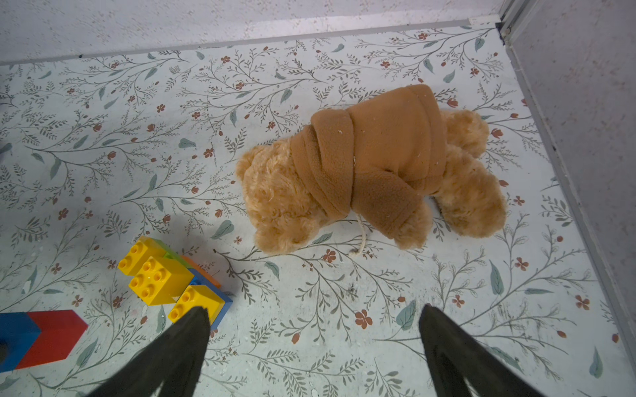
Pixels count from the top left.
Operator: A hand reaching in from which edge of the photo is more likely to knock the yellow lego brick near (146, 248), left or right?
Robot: Left
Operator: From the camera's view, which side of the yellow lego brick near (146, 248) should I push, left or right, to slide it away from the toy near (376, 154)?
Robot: Right
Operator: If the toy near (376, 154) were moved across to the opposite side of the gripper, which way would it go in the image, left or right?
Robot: Left
